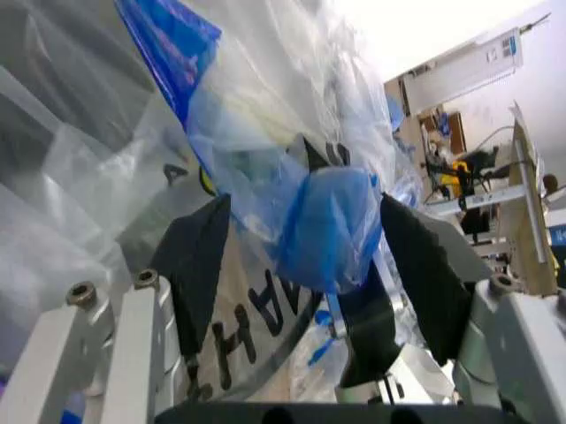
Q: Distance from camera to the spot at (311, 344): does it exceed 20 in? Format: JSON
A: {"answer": true}
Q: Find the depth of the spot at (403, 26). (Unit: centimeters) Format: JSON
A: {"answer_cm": 52.6}
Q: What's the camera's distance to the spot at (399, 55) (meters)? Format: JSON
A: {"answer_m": 0.583}
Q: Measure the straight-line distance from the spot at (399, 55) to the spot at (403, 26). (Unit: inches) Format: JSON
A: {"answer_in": 2.4}
